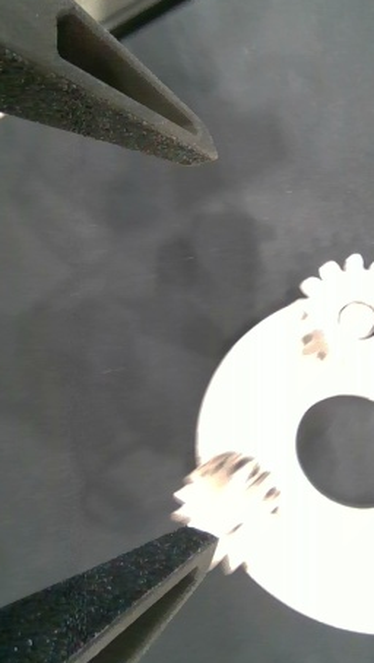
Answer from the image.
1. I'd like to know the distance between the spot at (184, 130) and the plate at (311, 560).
7.3 in
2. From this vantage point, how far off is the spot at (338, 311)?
8.5 in
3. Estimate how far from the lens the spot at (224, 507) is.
7.9 in
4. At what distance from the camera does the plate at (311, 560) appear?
8.3 in
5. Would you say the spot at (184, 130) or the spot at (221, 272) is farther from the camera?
the spot at (221, 272)
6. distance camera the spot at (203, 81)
9.9 in
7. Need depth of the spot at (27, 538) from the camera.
10.7 in
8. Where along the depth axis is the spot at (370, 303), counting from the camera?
8.3 in
